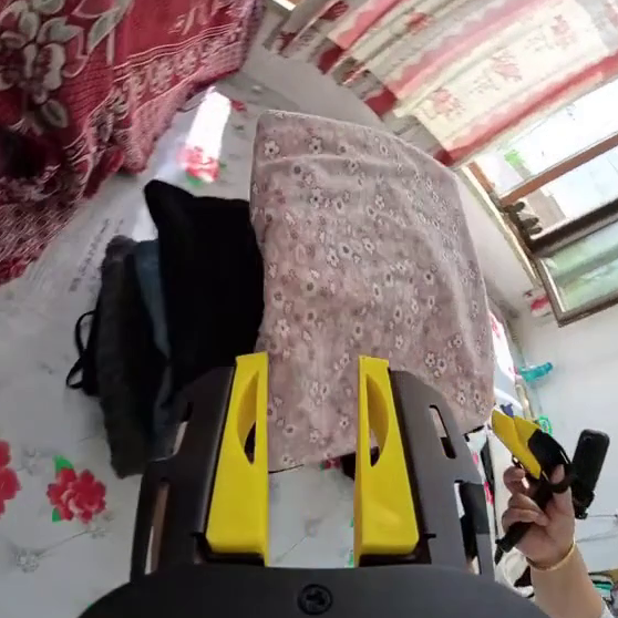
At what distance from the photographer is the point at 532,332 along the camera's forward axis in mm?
2249

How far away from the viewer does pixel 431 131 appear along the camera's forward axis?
1257 mm

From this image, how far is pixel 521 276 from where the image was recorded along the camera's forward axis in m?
2.034

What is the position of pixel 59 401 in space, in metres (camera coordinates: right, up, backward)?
(-0.361, -0.117, -0.349)

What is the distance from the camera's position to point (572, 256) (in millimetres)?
1972

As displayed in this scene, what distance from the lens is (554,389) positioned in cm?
192.9

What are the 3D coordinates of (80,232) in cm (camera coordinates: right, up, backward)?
(-42.3, 15.7, -48.7)

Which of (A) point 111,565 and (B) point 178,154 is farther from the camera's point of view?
(B) point 178,154

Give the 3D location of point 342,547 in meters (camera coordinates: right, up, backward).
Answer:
(0.067, -0.488, -0.516)

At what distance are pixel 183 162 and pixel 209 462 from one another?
849mm

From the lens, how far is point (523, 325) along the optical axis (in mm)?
2333

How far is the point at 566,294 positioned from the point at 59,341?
2.954 meters

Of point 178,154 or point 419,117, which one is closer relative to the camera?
point 178,154

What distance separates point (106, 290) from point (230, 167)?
60.1 cm

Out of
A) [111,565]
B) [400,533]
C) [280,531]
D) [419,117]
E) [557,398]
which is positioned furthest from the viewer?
[557,398]

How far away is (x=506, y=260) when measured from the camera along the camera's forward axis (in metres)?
1.940

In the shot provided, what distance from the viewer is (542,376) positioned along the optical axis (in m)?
2.053

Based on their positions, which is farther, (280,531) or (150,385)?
(280,531)

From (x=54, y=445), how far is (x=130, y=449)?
0.165 meters

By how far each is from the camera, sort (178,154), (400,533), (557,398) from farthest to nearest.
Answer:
(557,398)
(178,154)
(400,533)

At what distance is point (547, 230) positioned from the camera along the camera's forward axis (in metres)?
1.993

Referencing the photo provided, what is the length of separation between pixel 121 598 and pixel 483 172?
226.5 centimetres

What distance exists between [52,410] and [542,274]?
2.775 metres
